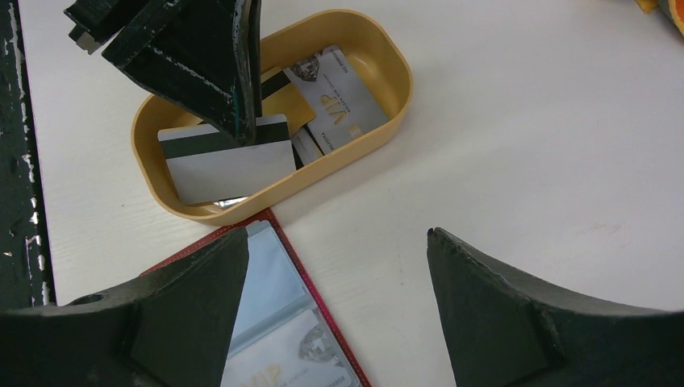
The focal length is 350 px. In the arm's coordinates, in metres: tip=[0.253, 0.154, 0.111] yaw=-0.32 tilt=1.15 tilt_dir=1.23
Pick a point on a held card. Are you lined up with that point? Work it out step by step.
Held card: at (226, 165)
Spot straight below the gripper: (333, 255)
Gap right in the image ~ -0.075 m
Gap up in the image ~ 0.058 m
Image right, in the arm's axes = (cos(yaw), sin(yaw)) = (cos(-0.32), sin(-0.32)) = (0.949, -0.315)
Image up, in the arm's axes = (-sin(yaw), cos(yaw)) = (0.315, 0.949)
Move = gap right * image right + gap up * image up = -0.075 * (0.949, -0.315) + 0.058 * (0.315, 0.949) = (-0.053, 0.079) m
Target = tip + move = (0.253, 0.154) + (-0.053, 0.079) = (0.200, 0.233) m
Length of the move = sqrt((-0.053)**2 + 0.079**2) = 0.095 m
Lined up (within 0.02 m)? 0.095 >= 0.02, so no
